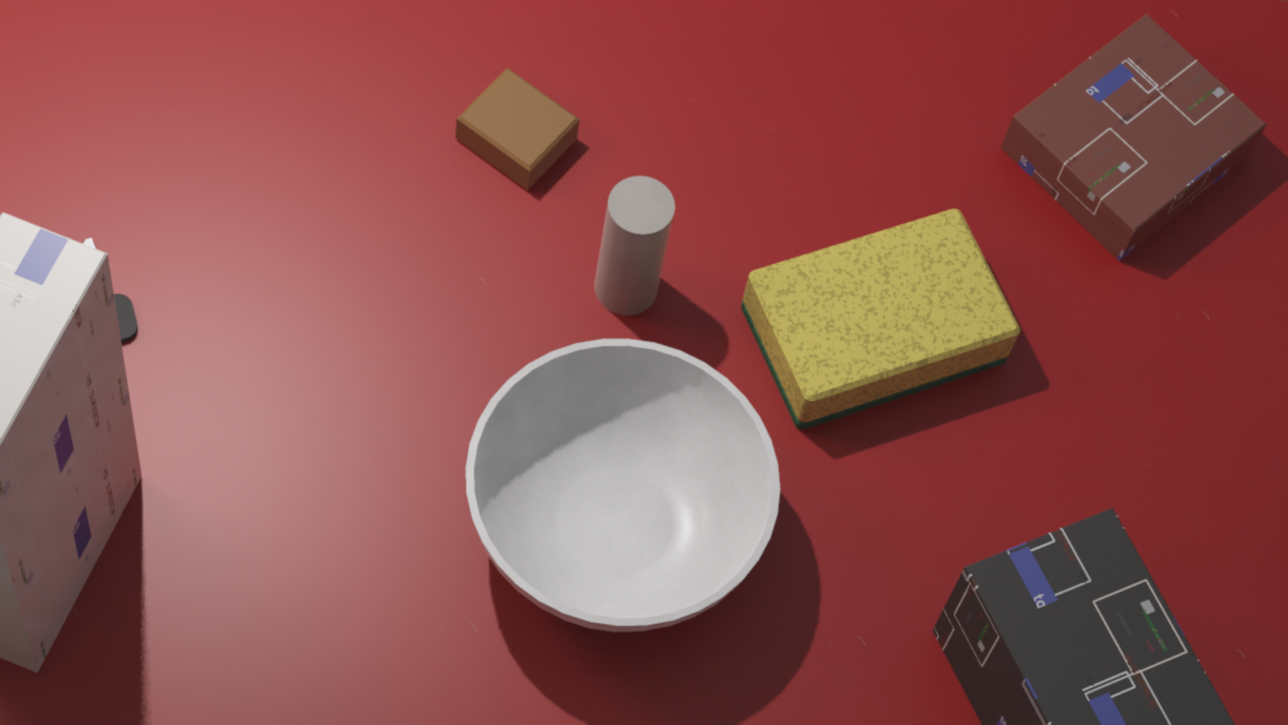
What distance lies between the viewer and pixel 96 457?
40.65 inches

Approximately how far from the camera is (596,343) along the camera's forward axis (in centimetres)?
110.5

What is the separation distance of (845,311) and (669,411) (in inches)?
3.34

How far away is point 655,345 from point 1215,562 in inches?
9.75

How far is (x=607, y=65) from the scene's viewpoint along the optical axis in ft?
4.000

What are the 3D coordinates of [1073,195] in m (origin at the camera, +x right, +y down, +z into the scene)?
(0.184, -0.072, 1.196)

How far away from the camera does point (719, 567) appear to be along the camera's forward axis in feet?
3.599

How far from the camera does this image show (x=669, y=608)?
1087mm

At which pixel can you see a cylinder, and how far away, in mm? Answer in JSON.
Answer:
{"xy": [633, 245], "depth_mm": 1111}

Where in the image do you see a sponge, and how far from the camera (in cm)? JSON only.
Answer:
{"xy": [879, 318], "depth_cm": 114.1}

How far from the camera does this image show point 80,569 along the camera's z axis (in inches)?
42.19

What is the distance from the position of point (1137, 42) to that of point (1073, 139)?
0.061 meters

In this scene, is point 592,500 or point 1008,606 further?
point 592,500

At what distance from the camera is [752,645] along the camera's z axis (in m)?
1.102

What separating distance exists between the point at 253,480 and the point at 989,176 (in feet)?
1.138

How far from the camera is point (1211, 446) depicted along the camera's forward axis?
1.162m

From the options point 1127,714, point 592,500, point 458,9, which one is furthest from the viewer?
point 458,9

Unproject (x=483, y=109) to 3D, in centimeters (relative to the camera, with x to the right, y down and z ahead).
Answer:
(-6.8, -10.8, 118.1)

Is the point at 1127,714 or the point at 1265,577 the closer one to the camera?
the point at 1127,714
